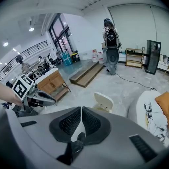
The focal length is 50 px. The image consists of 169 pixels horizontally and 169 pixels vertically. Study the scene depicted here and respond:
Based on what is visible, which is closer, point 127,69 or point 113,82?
point 113,82

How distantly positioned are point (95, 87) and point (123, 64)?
175.2cm

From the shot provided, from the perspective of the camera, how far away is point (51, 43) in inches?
172.34

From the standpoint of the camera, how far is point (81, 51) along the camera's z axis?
9.316 ft

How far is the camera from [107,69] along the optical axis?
1.720m

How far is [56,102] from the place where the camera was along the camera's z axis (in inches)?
50.27

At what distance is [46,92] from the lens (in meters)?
0.924

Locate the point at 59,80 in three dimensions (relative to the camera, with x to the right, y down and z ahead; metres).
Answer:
(-0.599, -0.090, 1.106)

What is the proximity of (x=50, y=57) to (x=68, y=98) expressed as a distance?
772.3 cm

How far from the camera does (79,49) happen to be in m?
2.876

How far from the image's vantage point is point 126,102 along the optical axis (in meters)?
0.761

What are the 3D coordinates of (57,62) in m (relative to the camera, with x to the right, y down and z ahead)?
(-3.540, -2.955, 5.778)

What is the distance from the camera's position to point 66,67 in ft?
9.430

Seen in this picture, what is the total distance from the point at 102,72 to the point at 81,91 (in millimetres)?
1061

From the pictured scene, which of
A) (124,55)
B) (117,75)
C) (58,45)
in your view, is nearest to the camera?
(117,75)

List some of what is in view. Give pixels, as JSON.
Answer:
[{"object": "lid", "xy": [104, 101]}]

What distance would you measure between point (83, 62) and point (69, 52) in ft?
8.382

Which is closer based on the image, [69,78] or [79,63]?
[69,78]
